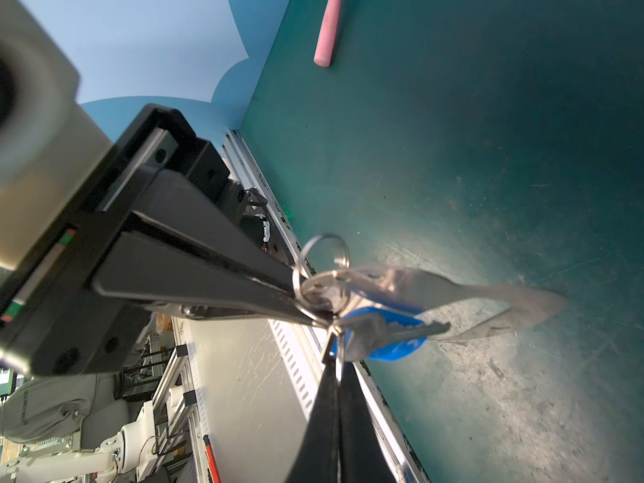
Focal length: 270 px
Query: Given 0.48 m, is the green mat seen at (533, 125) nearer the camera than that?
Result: Yep
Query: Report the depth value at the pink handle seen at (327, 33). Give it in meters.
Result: About 0.381 m
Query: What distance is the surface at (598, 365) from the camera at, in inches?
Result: About 7.3 in
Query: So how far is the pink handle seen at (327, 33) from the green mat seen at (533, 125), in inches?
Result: About 12.2 in
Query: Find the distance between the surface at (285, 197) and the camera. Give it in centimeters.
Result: About 47.8 cm
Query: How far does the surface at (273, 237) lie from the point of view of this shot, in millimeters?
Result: About 488 mm
